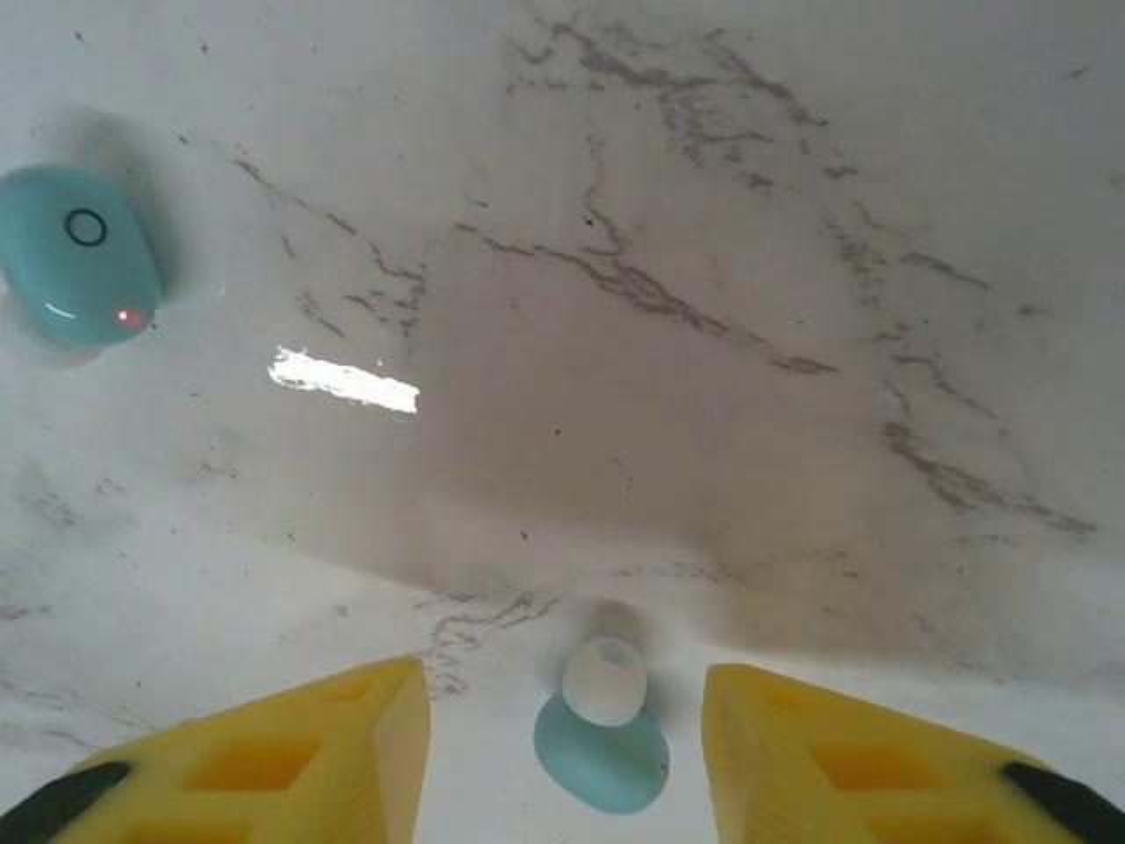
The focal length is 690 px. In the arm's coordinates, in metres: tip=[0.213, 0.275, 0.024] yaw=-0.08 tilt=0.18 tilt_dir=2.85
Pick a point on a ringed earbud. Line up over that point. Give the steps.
Ringed earbud: at (79, 255)
Where the gripper would land: (583, 632)
Offset right in the picture ≈ -0.056 m
Offset up in the picture ≈ 0.057 m
Picture right, in the arm's axes = (cos(yaw), sin(yaw)) = (cos(-0.08), sin(-0.08)) = (0.997, -0.080)
Picture up, in the arm's axes = (-sin(yaw), cos(yaw)) = (0.080, 0.997)
Move = offset right × picture right + offset up × picture up = -0.056 × (0.997, -0.080) + 0.057 × (0.080, 0.997) = (-0.051, 0.061) m
Goal = tip + move = (0.213, 0.275) + (-0.051, 0.061) = (0.162, 0.336) m
Distance to move = √((-0.051)² + 0.061²) = 0.080 m
Already lined up (within 0.02 m)? 0.080 ≥ 0.02, so no
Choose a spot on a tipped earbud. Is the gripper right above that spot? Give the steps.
Tipped earbud: at (602, 753)
Where the gripper would land: (583, 632)
Offset right in the picture ≈ 0.004 m
Offset up in the picture ≈ -0.016 m
Picture right, in the arm's axes = (cos(yaw), sin(yaw)) = (cos(-0.08), sin(-0.08)) = (0.997, -0.080)
Picture up, in the arm's axes = (-sin(yaw), cos(yaw)) = (0.080, 0.997)
Move = offset right × picture right + offset up × picture up = 0.004 × (0.997, -0.080) + (-0.016) × (0.080, 0.997) = (0.003, -0.016) m
Goal = tip + move = (0.213, 0.275) + (0.003, -0.016) = (0.216, 0.259) m
Distance to move = √(0.003² + (-0.016)²) = 0.016 m
Lined up (within 0.02 m)? 0.016 < 0.02, so yes
